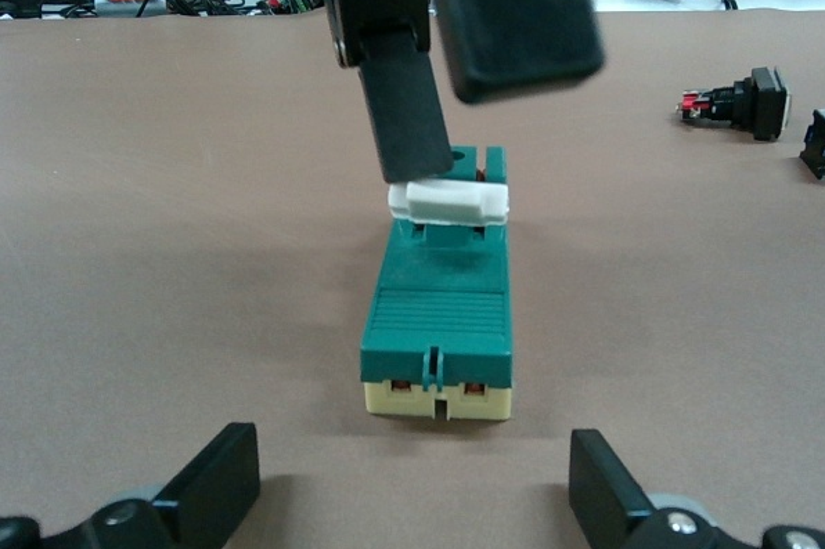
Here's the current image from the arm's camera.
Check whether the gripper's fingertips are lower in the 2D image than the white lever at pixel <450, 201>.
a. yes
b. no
a. yes
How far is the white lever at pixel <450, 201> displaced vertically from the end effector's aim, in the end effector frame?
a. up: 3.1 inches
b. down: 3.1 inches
a. up: 3.1 inches
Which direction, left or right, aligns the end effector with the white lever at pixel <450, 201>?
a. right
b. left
a. right
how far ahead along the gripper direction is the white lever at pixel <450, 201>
0.5 inches
